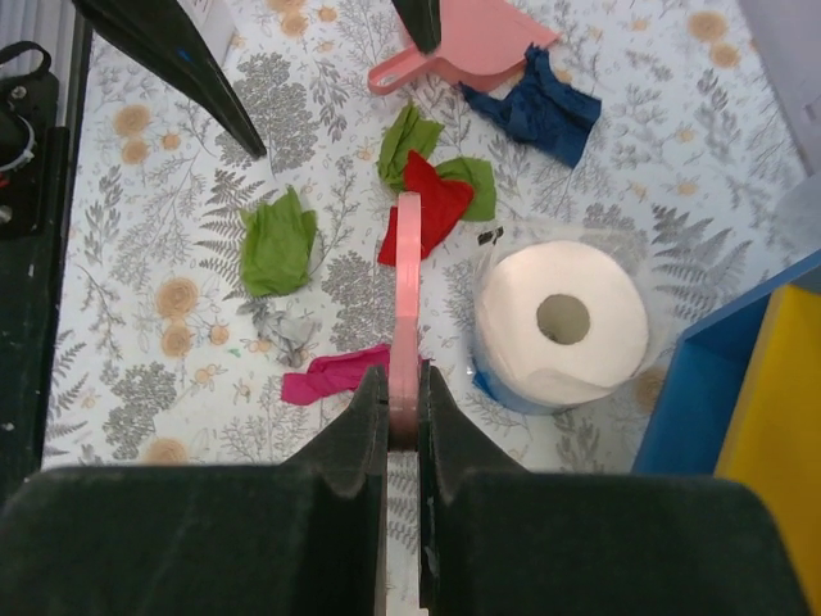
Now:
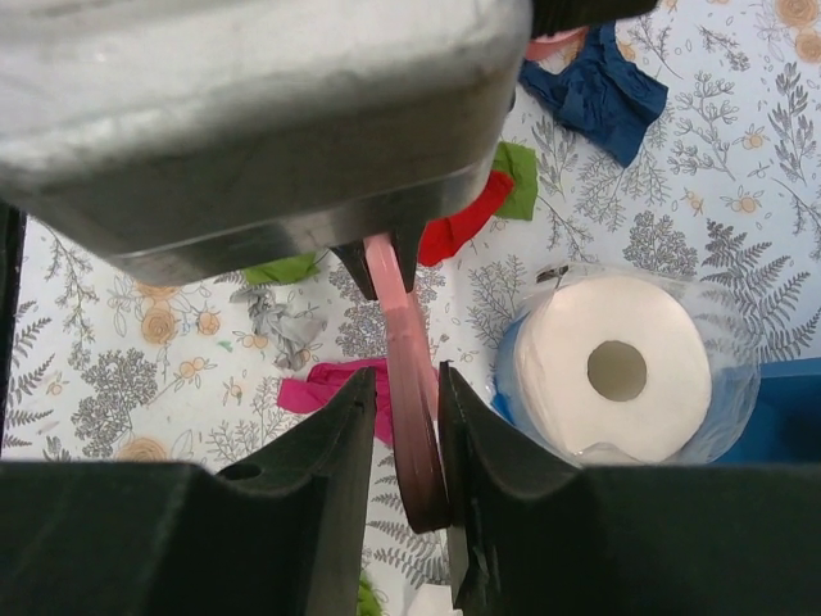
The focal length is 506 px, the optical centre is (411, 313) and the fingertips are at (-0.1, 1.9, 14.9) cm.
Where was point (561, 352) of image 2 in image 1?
[511, 308]
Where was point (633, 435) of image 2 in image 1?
[582, 370]
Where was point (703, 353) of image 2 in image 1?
[638, 297]
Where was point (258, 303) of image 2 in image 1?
[260, 312]
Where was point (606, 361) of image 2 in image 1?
[552, 312]
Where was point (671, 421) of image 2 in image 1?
[615, 356]
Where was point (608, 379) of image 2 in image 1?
[556, 326]
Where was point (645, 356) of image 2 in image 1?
[587, 304]
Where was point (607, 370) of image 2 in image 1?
[554, 319]
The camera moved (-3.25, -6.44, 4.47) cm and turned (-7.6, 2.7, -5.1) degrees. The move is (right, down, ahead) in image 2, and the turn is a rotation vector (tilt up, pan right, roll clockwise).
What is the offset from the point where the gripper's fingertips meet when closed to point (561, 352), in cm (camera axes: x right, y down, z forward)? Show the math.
Match in image 1: (511, 308)
Lens distortion: small
Corrected for the turn = (511, 308) rotated by (7.6, -2.7, 5.1) degrees = (490, 249)
Parallax in y = 249 − 352 = -103 px
Pixels from centre = 249 − 313 = -64 px
Depth = (focal length × move down − pixels from centre × move ahead) / parallax = (506 × (-6.44) − (-64) × 4.47) / (-103) = (-3258.64 − (-286.08)) / (-103) = -2972.56 / (-103) = 28.9 cm
Right of the camera = (x − centre x) × depth / focal length = (561 − 411) × 28.9 / 506 = 8.6 cm
Down from the camera = (y − centre y) × depth / focal length = (352 − 313) × 28.9 / 506 = 2.2 cm
Offset = (right, down, depth) − fingertips = (8.6, 2.2, 28.9) − (-0.1, 1.9, 14.9) = (8.7, 0.3, 14.0) cm
Is that point where the fingertips would close? no
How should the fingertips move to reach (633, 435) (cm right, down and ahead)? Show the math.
Match in image 1: (582, 370)
Lens distortion: small
Corrected for the turn = (582, 370) rotated by (7.6, -2.7, 5.1) degrees = (552, 316)
Parallax in y = 316 − 435 = -119 px
Pixels from centre = 316 − 313 = 3 px
Depth = (focal length × move down − pixels from centre × move ahead) / parallax = (506 × (-6.44) − 3 × 4.47) / (-119) = (-3258.64 − 13.41) / (-119) = -3272.05 / (-119) = 27.5 cm
Right of the camera ≈ 12.2 cm
Down from the camera ≈ 6.7 cm
Offset = (right, down, depth) − fingertips = (12.2, 6.7, 27.5) − (-0.1, 1.9, 14.9) = (12.3, 4.8, 12.6) cm
Is that point where the fingertips would close? no
